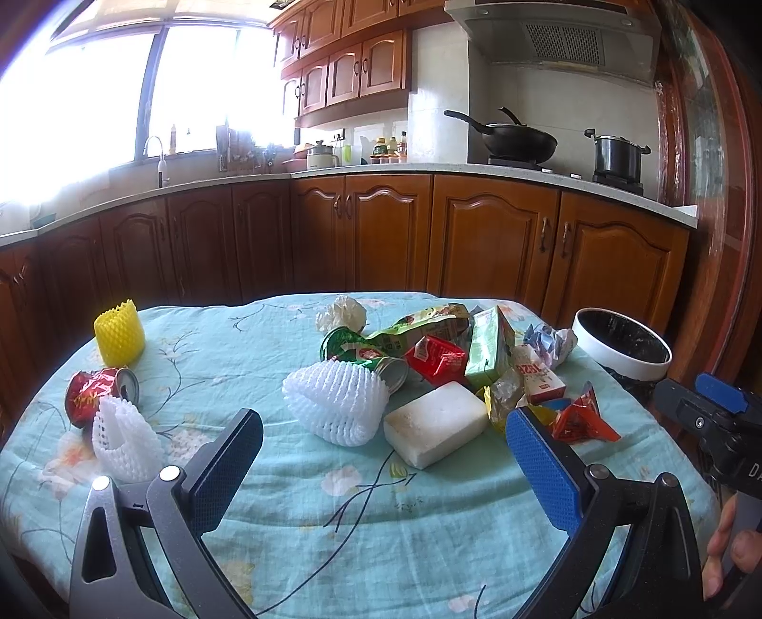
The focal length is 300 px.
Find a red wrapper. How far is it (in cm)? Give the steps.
Location: (437, 360)
Edge pixels: (417, 342), (467, 383)
Span in pixels = √((467 − 417)² + (383 − 342)²) = 65 px
True span ≈ 7.1 cm
Depth = focal length × true span / span in pixels = 300 × 7.1 / 65 = 32.8 cm
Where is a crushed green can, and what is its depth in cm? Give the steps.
Location: (342, 344)
Edge pixels: (324, 339), (405, 378)
Span in pixels = √((405 − 324)² + (378 − 339)²) = 90 px
True span ≈ 10.0 cm
Depth = focal length × true span / span in pixels = 300 × 10.0 / 90 = 33.3 cm
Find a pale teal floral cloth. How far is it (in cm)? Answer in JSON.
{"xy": [326, 529], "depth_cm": 17.6}
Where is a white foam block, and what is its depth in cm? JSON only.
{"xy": [424, 431], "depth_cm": 23.3}
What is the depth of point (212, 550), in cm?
14.1
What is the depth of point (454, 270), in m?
1.05
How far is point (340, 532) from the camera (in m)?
0.17
